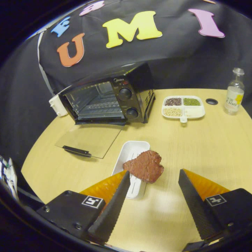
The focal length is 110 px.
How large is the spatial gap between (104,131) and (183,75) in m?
0.535

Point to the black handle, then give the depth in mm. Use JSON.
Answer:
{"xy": [77, 151], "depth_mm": 322}

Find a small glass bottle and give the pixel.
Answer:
[234,92]

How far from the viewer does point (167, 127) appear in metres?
0.336

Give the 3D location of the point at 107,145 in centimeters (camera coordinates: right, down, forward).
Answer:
(-6.2, 7.0, 35.7)

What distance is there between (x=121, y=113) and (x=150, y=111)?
117mm

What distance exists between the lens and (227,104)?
256 mm

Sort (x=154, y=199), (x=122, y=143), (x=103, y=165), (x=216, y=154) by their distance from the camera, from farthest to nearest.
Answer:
(x=122, y=143) → (x=103, y=165) → (x=216, y=154) → (x=154, y=199)

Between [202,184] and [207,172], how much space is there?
14.5 centimetres

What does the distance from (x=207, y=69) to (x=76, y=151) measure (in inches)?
29.85

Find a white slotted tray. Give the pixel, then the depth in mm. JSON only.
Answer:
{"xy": [131, 150], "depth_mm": 286}

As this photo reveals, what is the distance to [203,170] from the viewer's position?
184mm

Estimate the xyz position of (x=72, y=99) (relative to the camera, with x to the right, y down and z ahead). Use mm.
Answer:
(-247, -132, 452)

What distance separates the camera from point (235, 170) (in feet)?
0.454

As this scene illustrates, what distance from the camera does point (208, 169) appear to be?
18.0 centimetres

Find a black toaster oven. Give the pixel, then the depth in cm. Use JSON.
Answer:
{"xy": [109, 100], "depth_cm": 52.4}

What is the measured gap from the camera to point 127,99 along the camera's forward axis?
0.305m

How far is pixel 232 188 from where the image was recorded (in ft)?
0.372

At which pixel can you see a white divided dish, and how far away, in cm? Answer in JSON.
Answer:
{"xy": [203, 113], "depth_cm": 31.5}

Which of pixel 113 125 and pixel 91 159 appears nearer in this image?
pixel 91 159

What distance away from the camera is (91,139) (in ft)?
1.341

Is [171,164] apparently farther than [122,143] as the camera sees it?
No
